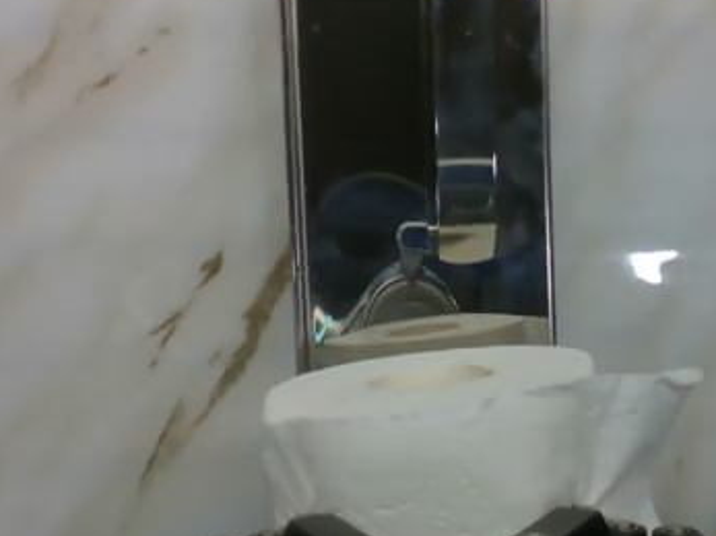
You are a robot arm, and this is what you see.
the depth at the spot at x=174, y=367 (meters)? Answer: 0.352 m
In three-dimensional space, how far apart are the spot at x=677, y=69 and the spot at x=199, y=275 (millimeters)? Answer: 203 mm
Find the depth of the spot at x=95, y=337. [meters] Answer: 0.351 m
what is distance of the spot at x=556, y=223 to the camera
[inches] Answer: 14.2 in
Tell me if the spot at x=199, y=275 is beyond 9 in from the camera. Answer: yes
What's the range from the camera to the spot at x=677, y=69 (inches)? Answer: 14.2 in
